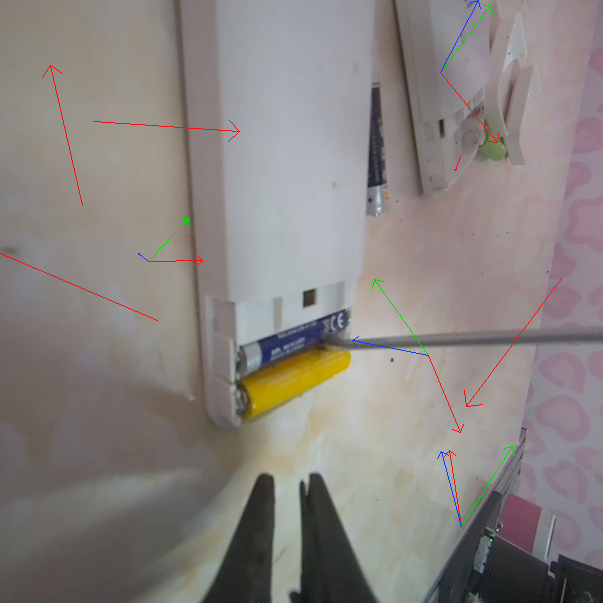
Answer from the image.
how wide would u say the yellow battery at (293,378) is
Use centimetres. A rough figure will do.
1cm
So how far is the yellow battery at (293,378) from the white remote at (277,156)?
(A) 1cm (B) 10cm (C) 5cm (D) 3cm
(C)
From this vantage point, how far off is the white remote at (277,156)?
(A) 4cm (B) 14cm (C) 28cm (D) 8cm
(D)
